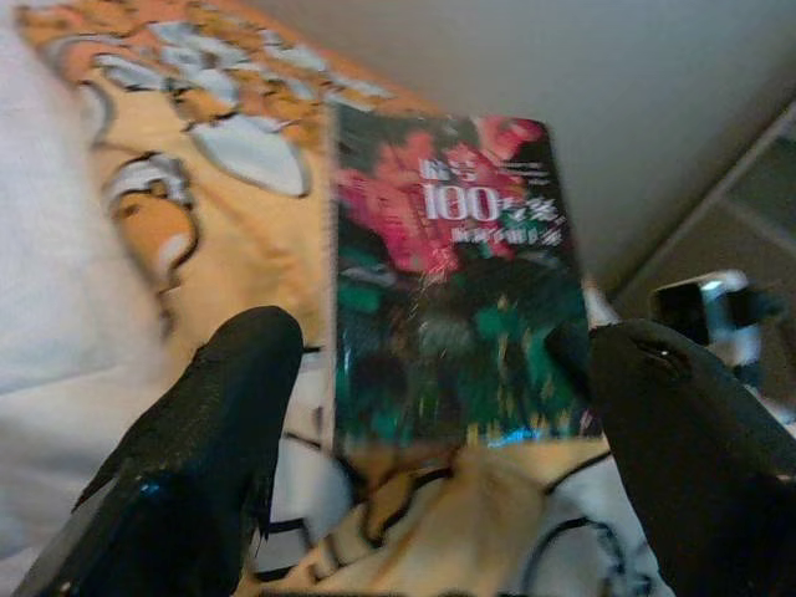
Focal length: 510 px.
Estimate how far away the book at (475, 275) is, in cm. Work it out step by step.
Actual size ≈ 13.4 cm
Edges: (336, 276), (580, 275)
Apparent size = √((580 - 336)² + (276 - 275)²) = 244 px
Distance = focal length × actual size / apparent size = 510 × 13.4 / 244 = 28.0 cm
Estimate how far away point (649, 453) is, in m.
0.078
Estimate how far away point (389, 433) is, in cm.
23.5
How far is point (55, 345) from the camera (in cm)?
30.5
